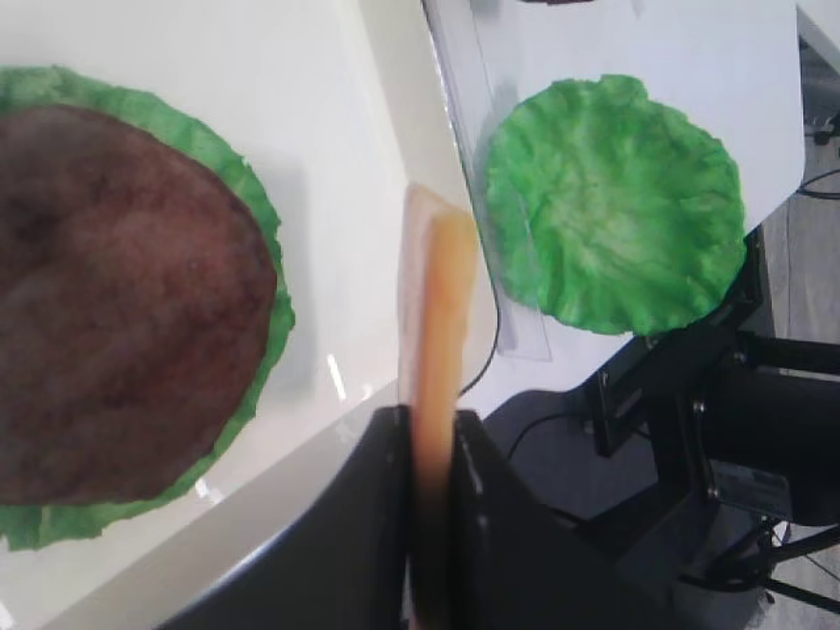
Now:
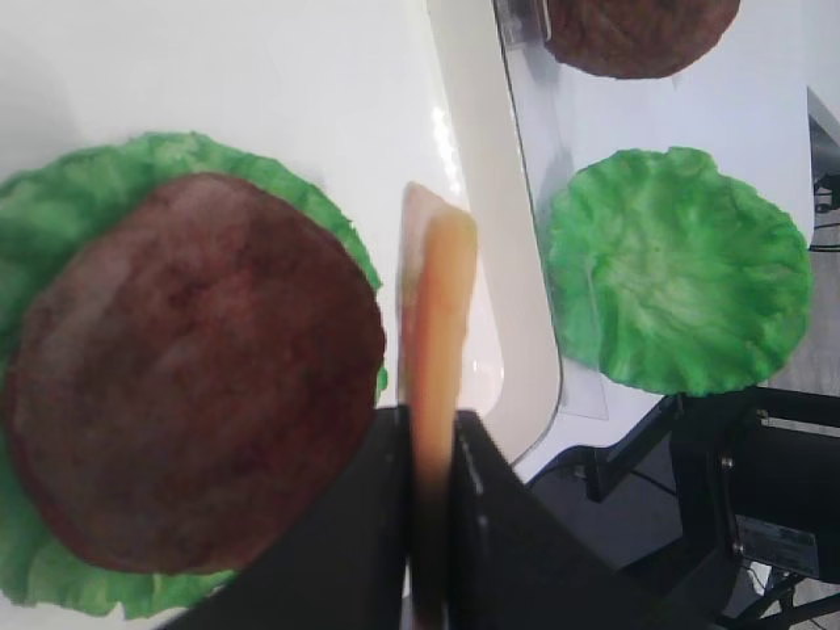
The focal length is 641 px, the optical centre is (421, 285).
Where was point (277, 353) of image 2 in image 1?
[147, 288]
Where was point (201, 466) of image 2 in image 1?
[64, 399]
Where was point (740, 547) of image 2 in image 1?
[715, 492]
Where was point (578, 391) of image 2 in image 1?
[526, 335]
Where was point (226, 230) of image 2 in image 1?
[76, 161]
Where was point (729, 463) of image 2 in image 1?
[700, 408]
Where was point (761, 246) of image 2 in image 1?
[695, 175]
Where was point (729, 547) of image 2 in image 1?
[703, 492]
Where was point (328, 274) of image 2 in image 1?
[203, 209]
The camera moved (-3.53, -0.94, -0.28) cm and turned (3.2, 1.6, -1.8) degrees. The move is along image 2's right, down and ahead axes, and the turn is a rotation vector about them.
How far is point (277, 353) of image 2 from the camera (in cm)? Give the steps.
Match in image 1: (147, 288)
Lens distortion: small
Without the rotation = (147, 288) rotated by (-3.2, -1.6, 1.8) degrees = (125, 315)
Parallax in x = 125 − 277 = -152 px
Pixels from centre = 125 − 421 = -296 px
Depth = (focal length × move right − pixels from centre × move ahead) / parallax = (641 × (-3.53) − (-296) × (-0.28)) / (-152) = (-2262.73 − 82.88) / (-152) = -2345.61 / (-152) = 15.4 cm
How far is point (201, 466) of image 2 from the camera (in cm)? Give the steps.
Match in image 1: (64, 399)
Lens distortion: small
Without the rotation = (64, 399) rotated by (-3.2, -1.6, 1.8) degrees = (32, 427)
Parallax in x = 32 − 201 = -169 px
Pixels from centre = 32 − 421 = -389 px
Depth = (focal length × move right − pixels from centre × move ahead) / parallax = (641 × (-3.53) − (-389) × (-0.28)) / (-169) = (-2262.73 − 108.92) / (-169) = -2371.65 / (-169) = 14.0 cm
